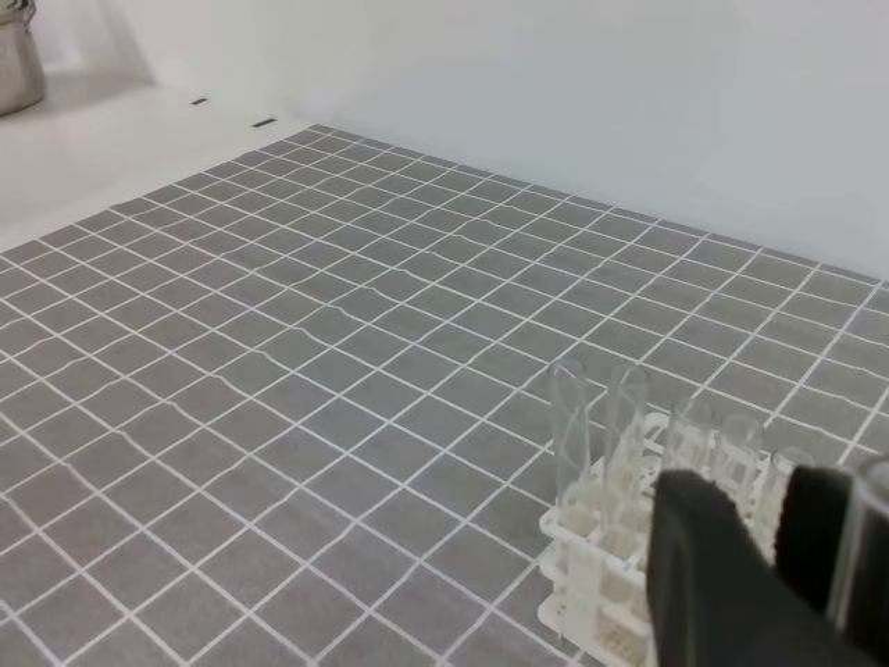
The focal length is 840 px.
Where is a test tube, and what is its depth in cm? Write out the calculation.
Location: (566, 374)
Endpoints: (553, 433), (588, 431)
Apparent span = √((588 - 553)² + (433 - 431)²) = 35 px
Real span ≈ 2.2 cm
Depth = focal length × real span / apparent span = 840 × 2.2 / 35 = 52.8 cm
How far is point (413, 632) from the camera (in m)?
0.41
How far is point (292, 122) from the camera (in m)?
1.03
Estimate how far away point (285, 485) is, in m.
0.50
